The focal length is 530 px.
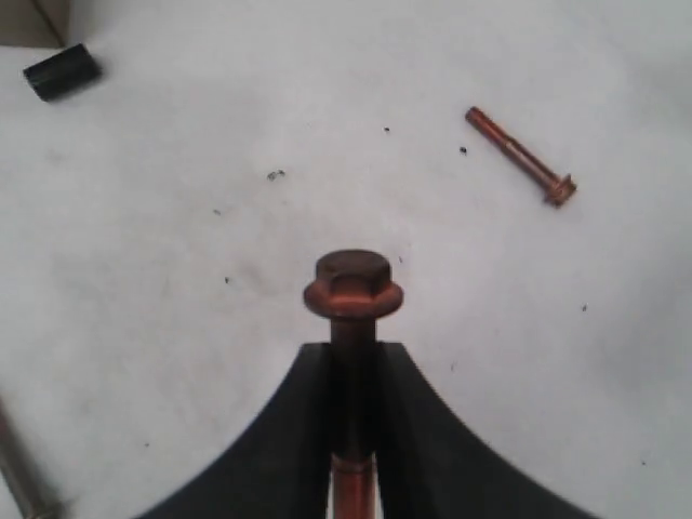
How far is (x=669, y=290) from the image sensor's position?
325 mm

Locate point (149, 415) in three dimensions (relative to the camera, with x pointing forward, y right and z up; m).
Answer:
(0.268, -0.098, -0.089)

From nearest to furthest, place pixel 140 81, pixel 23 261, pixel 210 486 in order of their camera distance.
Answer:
1. pixel 210 486
2. pixel 23 261
3. pixel 140 81

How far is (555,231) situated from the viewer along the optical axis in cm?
32.9

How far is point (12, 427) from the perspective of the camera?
258 millimetres

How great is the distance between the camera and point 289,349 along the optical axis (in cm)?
28.7

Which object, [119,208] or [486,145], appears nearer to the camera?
[119,208]

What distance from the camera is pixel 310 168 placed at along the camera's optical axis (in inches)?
12.78

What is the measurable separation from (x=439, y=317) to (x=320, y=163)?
11.6cm

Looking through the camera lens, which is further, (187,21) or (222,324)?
(187,21)

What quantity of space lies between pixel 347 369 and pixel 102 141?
0.878 feet

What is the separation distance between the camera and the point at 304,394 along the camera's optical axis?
0.301 ft

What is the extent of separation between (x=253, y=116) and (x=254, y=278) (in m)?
0.104

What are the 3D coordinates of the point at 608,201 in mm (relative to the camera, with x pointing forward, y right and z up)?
(341, 166, 22)

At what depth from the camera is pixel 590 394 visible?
0.979 ft

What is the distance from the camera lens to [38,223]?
0.962 feet

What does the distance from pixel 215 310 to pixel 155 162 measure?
96mm
